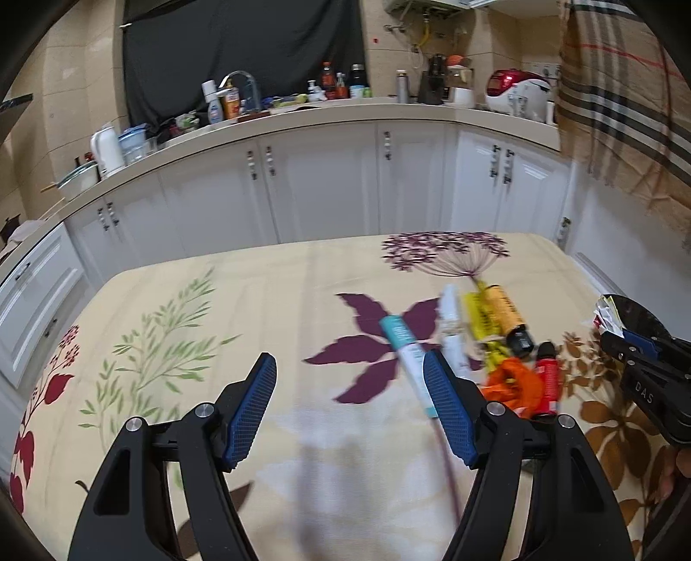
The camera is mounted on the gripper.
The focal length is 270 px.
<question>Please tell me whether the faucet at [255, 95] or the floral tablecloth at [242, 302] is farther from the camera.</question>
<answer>The faucet</answer>
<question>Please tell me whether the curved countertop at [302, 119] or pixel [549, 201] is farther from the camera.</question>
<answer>The curved countertop at [302, 119]</answer>
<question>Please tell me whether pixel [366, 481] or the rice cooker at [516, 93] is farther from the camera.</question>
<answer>The rice cooker at [516, 93]</answer>
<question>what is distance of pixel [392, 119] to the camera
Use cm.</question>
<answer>85.1 cm</answer>
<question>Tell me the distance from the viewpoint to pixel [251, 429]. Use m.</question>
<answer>0.078 m</answer>
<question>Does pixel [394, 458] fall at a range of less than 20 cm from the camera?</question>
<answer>Yep</answer>
